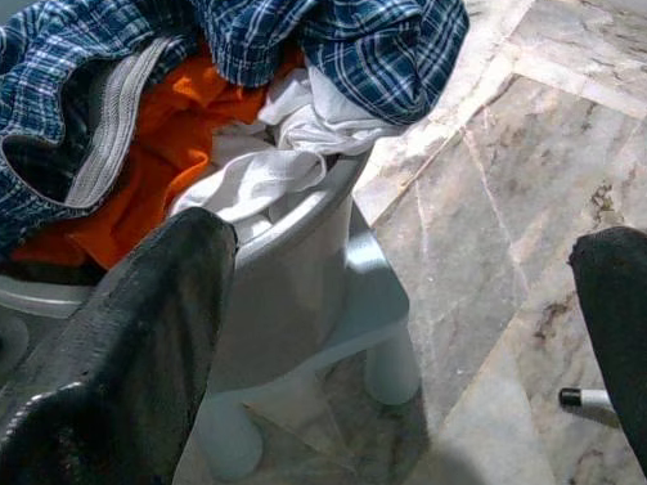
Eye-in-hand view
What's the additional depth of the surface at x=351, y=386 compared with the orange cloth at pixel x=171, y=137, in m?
0.526 meters.
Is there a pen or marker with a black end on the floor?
Yes, at the lower right.
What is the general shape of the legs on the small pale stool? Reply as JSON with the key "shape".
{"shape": "cylindrical"}
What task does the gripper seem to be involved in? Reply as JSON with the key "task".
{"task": "handling laundry"}
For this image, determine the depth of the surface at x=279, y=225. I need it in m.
0.321 meters.
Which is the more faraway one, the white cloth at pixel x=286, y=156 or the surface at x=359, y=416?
The surface at x=359, y=416.
